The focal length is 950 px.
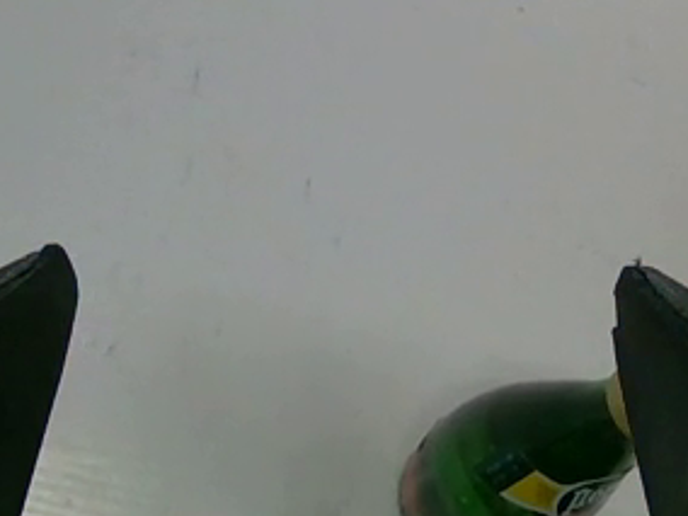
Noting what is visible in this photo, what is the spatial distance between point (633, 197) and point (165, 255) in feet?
0.930

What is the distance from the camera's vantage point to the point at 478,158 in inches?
21.72

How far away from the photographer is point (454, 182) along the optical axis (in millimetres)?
539

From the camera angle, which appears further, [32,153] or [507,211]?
[507,211]

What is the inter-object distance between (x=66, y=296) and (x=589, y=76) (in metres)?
0.508

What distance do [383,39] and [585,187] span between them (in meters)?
0.151

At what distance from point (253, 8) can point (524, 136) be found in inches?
7.07

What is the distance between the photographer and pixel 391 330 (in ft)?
1.617

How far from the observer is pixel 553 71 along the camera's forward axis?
595 millimetres

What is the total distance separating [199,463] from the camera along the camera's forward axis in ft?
1.447

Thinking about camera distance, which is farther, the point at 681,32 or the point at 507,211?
the point at 681,32

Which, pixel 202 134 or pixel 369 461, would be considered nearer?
pixel 369 461

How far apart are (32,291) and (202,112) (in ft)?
1.270

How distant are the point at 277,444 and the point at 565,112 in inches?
10.93

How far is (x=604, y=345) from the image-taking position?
20.65 inches

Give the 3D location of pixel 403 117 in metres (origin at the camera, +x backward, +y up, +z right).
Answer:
(-0.549, 0.082, 0.035)

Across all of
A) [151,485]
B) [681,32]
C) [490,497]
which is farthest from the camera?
[681,32]

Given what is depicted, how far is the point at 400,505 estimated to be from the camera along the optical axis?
45.5 cm

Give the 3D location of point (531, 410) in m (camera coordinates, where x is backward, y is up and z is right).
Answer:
(-0.361, -0.057, 0.071)

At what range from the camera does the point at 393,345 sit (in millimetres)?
490

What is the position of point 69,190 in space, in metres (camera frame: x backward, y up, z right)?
(-0.475, 0.034, -0.136)

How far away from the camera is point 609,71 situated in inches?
23.96

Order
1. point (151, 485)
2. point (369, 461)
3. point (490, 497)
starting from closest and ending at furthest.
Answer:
point (490, 497), point (151, 485), point (369, 461)
